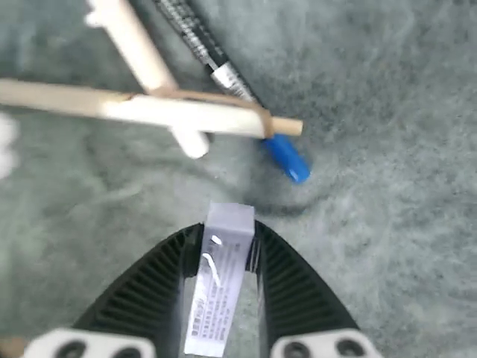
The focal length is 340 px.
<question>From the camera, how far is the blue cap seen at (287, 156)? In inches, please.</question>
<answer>5.9 inches.</answer>
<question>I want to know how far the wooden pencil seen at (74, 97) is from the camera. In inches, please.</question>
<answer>5.5 inches.</answer>
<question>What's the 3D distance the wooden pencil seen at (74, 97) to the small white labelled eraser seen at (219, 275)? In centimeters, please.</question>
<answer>9.4 centimeters.</answer>
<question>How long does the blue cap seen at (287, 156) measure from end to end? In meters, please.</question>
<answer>0.025 meters.</answer>
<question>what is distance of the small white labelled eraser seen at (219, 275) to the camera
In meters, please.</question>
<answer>0.125 meters.</answer>
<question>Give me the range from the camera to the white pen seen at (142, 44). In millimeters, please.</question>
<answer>134 millimeters.</answer>
